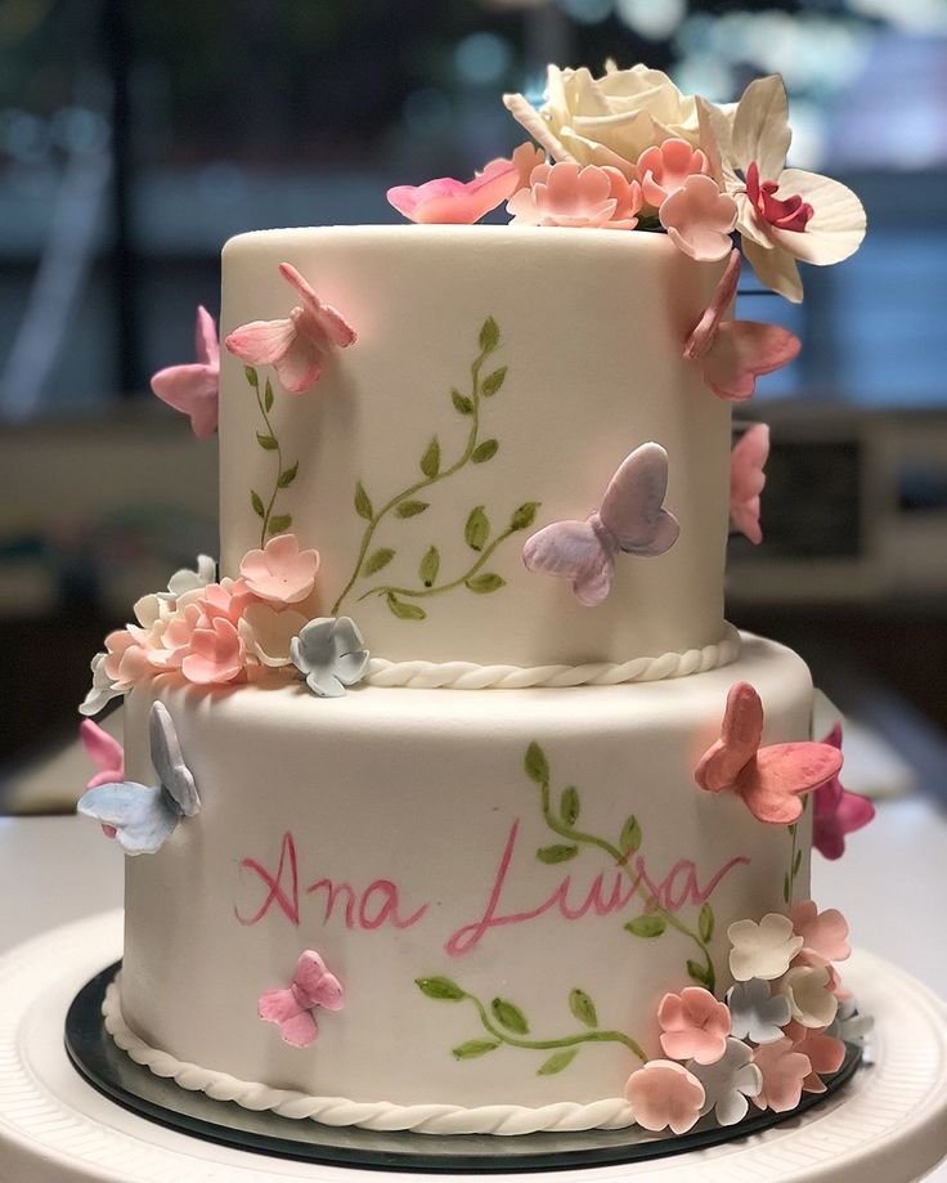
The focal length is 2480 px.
How far is the white fondant cake from where the picture was taken?
A: 71.4 cm
B: 298.4 cm
C: 145.9 cm
Answer: A
the depth at the cake topper flower arrangement?
A: 73.5 cm
B: 152.1 cm
Answer: A
Say the depth of the cake bottom tier.
A: 118.1 cm
B: 69.3 cm
Answer: B
